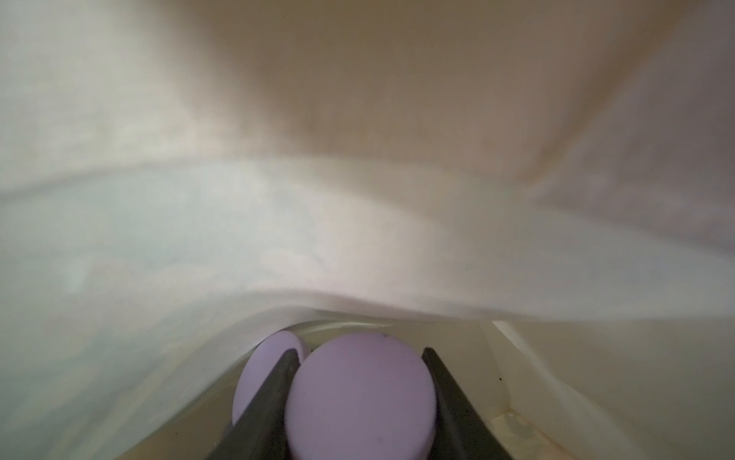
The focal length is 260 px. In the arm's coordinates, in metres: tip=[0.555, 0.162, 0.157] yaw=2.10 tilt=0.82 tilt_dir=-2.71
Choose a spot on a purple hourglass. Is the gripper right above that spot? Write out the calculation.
Purple hourglass: pixel (360, 398)
Going straight down, the gripper lands at: (363, 371)
Gap right in the image ≈ -0.004 m
Gap up in the image ≈ -0.002 m
Image right, in the arm's axes = (cos(yaw), sin(yaw)) = (cos(2.10), sin(2.10)) = (-0.505, 0.863)
Image up, in the arm's axes = (-sin(yaw), cos(yaw)) = (-0.863, -0.505)
Move = gap right × image right + gap up × image up = -0.004 × (-0.505, 0.863) + (-0.002) × (-0.863, -0.505) = (0.004, -0.002) m
Target = tip + move = (0.555, 0.162) + (0.004, -0.002) = (0.559, 0.160) m
Distance to move = √(0.004² + (-0.002)²) = 0.004 m
Lined up (within 0.02 m)? 0.004 < 0.02, so yes
